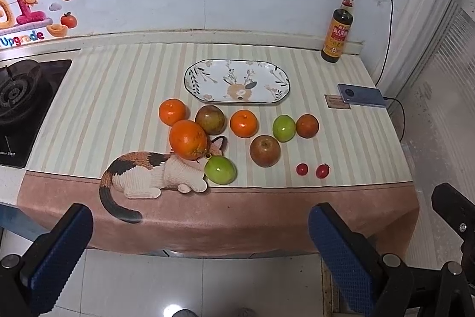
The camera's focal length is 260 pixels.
[request] Which vertical rule-of-thirds line is the sauce bottle at (339, 27) farther from: right or left?
[reply] Left
[request] If a loop walks image rows from top to bottom, which of the sauce bottle at (339, 27) or the brownish apple at (265, 150) does it hit last?
[reply] The brownish apple
[request] The left gripper takes the brownish apple at (265, 150) and the right gripper takes the oval plate at (215, 81), both held across their width. Which gripper is closed further, left arm or right arm?
[reply] Left arm
[request] If every pixel's y is replaced by the image height minus y, which side of the sauce bottle at (339, 27) does the brownish apple at (265, 150) land on, left or right?
[reply] Left
